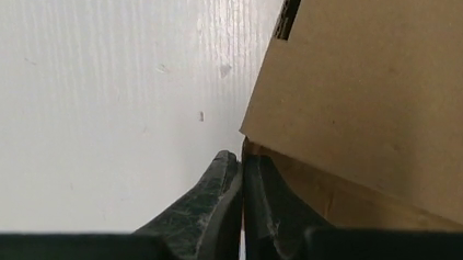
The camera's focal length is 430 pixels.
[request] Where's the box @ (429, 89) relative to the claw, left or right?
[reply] right
